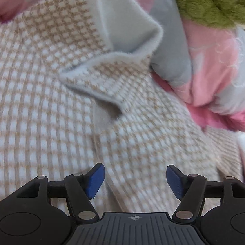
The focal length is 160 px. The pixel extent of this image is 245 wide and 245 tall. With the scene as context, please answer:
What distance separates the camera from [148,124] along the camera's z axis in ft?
0.809

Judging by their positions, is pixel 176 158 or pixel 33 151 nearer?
pixel 33 151

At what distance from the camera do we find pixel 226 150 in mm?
368

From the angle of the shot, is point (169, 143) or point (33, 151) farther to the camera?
point (169, 143)

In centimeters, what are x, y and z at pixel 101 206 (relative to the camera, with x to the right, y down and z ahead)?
(-2.2, 8.2, 14.5)

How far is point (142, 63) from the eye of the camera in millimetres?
219

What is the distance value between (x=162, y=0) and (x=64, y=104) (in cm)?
17.7

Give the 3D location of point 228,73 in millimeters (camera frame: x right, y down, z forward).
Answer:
(216, -105, 275)

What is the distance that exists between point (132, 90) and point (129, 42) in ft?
0.244

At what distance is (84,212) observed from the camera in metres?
0.062

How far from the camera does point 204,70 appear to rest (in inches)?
10.82

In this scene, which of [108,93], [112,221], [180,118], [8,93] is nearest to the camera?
[112,221]

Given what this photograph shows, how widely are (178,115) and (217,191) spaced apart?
24.4 centimetres

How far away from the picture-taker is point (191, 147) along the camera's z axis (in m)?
0.296

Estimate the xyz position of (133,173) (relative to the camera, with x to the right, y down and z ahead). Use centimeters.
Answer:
(1.3, 6.2, 19.1)

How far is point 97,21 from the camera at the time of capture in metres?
0.174

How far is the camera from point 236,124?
60.4 centimetres

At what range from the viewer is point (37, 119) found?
145 millimetres

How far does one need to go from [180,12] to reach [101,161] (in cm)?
23.1

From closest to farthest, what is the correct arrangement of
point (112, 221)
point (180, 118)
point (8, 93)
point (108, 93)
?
point (112, 221)
point (8, 93)
point (108, 93)
point (180, 118)

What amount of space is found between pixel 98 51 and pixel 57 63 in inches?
2.59

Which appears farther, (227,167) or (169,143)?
(227,167)
